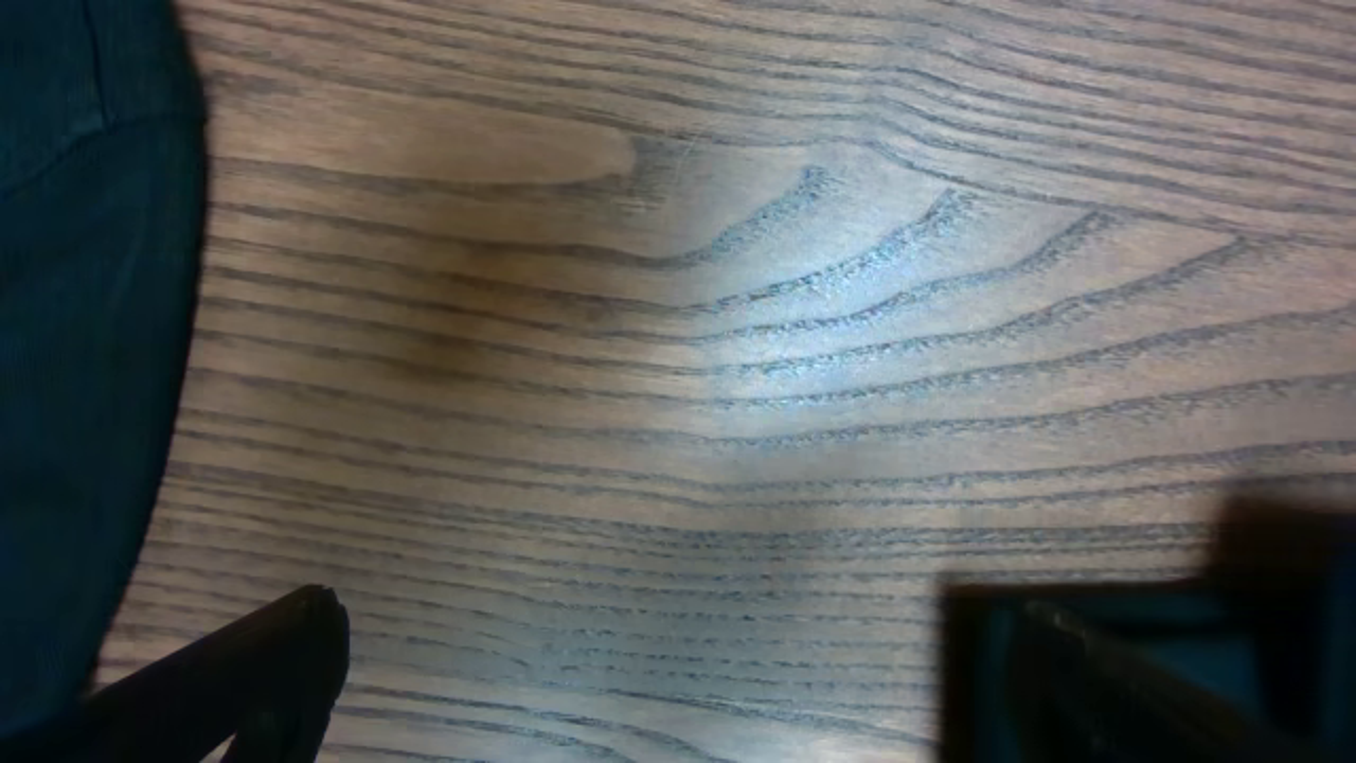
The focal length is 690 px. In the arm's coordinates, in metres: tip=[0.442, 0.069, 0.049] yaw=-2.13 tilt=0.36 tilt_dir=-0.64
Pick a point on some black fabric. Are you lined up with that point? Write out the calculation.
Black fabric: pixel (100, 98)
Spot straight below the gripper: (668, 514)
Gap right in the image ≈ -0.109 m
Gap up in the image ≈ 0.084 m
Image right, in the arm's axes = (cos(yaw), sin(yaw)) = (cos(-2.13), sin(-2.13)) = (-0.531, -0.848)
Image up, in the arm's axes = (-sin(yaw), cos(yaw)) = (0.848, -0.531)
Move = gap right × image right + gap up × image up = -0.109 × (-0.531, -0.848) + 0.084 × (0.848, -0.531) = (0.129, 0.048) m
Goal = tip + move = (0.442, 0.069) + (0.129, 0.048) = (0.571, 0.117) m
Distance to move = √(0.129² + 0.048²) = 0.138 m
Lined up (within 0.02 m)? 0.138 ≥ 0.02, so no
